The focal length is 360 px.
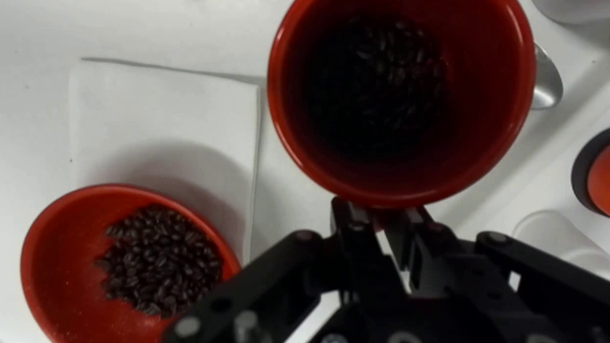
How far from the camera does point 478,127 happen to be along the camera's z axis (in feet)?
0.48

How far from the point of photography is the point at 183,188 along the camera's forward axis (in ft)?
0.93

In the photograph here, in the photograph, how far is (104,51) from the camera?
10.48 inches

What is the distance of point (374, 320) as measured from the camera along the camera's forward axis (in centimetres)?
7.8

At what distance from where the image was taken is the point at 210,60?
0.26m

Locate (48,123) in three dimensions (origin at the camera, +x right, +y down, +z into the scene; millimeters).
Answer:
(-203, -38, 286)

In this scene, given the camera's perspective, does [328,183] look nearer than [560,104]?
Yes

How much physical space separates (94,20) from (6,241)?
0.704 ft

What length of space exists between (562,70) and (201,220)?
252 mm

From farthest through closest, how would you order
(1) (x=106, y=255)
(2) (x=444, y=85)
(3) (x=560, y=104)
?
1. (1) (x=106, y=255)
2. (3) (x=560, y=104)
3. (2) (x=444, y=85)

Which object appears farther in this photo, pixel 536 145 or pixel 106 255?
pixel 106 255

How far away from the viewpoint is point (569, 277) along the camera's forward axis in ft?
0.34

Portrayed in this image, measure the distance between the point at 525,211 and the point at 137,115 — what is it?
29.8 cm

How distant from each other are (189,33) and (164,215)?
13.9 centimetres

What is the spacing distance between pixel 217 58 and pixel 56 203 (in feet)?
0.48

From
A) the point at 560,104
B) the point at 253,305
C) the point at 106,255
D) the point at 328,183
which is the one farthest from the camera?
the point at 106,255

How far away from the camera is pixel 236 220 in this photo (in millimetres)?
285

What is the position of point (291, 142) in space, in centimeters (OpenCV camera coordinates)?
(-0.5, -1.0, 13.1)

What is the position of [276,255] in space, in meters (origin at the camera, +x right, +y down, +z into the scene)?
(-0.009, 0.026, 0.111)

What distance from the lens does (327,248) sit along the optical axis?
0.411ft

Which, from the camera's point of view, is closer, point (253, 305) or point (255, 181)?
point (253, 305)

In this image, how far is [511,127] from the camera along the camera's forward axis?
0.13m

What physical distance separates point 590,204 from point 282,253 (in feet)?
0.78
